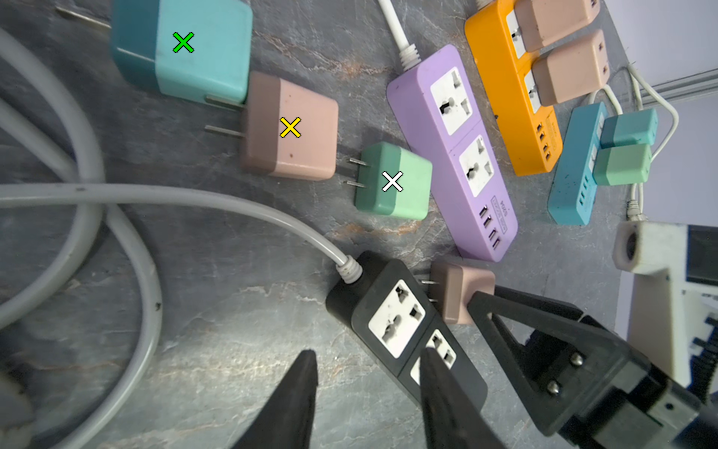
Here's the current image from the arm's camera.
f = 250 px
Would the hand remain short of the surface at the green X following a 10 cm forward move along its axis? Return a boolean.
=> False
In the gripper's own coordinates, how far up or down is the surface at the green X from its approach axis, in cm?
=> 10.1 cm up.
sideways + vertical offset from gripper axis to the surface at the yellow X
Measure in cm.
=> 3.3 cm left, 7.0 cm up.
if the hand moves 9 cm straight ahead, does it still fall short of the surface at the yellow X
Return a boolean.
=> False
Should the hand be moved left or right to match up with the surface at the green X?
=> Left.
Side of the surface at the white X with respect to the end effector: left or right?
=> Right.
